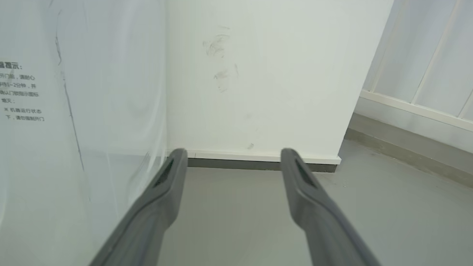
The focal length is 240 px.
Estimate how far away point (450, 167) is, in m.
1.055
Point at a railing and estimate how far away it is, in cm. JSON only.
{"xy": [450, 118], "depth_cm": 119.6}
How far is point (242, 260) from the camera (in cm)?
62.1
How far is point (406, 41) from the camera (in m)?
1.237
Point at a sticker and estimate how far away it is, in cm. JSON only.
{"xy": [13, 80], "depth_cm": 17.3}
